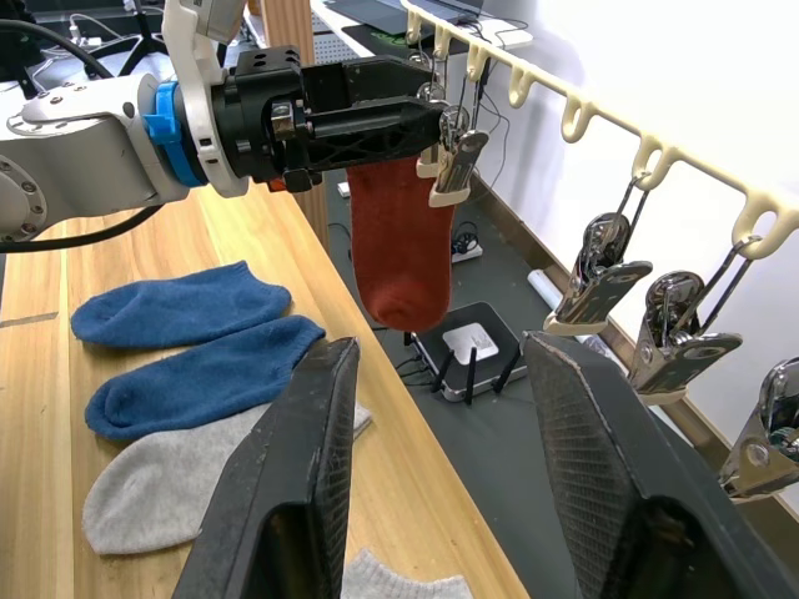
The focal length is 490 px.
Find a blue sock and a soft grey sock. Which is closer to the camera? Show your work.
Blue sock: pixel (204, 306), depth ≈ 44.6 cm
Soft grey sock: pixel (147, 499), depth ≈ 31.6 cm
Depths: 31.6 < 44.6
Closer: soft grey sock
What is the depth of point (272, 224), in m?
0.556
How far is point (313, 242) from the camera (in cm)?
53.2
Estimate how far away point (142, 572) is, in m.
0.295
